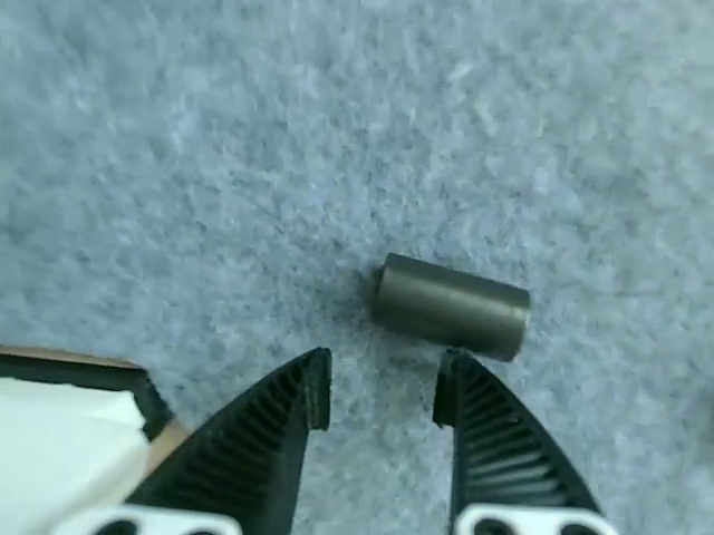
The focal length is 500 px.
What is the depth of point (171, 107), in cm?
12.8
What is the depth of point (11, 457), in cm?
13.4
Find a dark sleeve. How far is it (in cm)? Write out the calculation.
Position in the image: (451, 307)
Endpoints: (441, 343), (461, 272)
Apparent span = √((461 - 441)² + (343 - 272)²) = 74 px
Actual span ≈ 1.7 cm
Depth = focal length · actual span / apparent span = 500 · 1.7 / 74 = 11.5 cm
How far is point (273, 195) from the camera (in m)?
0.13
